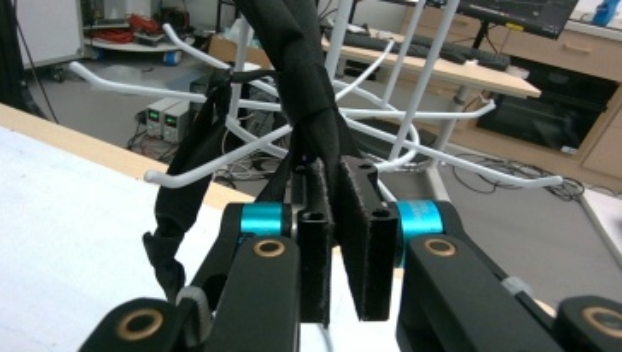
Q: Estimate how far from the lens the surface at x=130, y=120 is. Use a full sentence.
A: From the lens, the surface at x=130, y=120 is about 6 ft away.
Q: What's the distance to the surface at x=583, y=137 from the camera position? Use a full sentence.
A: The distance from the camera to the surface at x=583, y=137 comes out to 7 ft.
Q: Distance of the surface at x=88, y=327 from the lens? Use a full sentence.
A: The estimated depth of the surface at x=88, y=327 from the camera is 1 ft.
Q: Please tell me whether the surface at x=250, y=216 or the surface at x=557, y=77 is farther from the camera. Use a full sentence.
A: For the surface at x=250, y=216 versus the surface at x=557, y=77, the deeper object is the surface at x=557, y=77.
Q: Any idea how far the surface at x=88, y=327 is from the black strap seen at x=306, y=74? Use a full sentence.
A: The 3D distance between the surface at x=88, y=327 and the black strap seen at x=306, y=74 comes to 1 ft.
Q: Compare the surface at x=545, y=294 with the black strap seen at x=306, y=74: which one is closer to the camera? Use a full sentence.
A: Of the black strap seen at x=306, y=74 and the surface at x=545, y=294, the one nearer the lens is the black strap seen at x=306, y=74.
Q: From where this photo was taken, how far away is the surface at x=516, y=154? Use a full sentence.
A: The surface at x=516, y=154 lies at roughly 7 ft from the camera.
